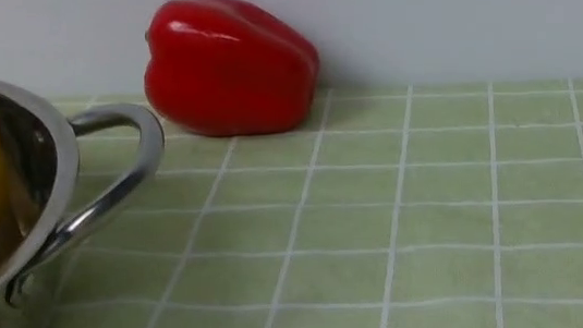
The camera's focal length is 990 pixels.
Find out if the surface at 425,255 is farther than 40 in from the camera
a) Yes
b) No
b
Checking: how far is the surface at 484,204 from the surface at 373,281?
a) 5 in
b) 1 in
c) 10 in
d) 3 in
d
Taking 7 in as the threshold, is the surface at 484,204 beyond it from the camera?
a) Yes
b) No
a
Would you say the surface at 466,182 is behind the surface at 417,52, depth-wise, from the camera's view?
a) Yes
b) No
b
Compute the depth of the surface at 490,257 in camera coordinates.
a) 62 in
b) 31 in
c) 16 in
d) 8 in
c
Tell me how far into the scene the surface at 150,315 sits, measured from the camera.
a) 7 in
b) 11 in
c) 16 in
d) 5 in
c
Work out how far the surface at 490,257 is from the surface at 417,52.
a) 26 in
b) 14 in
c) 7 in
c
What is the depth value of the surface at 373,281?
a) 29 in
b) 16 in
b
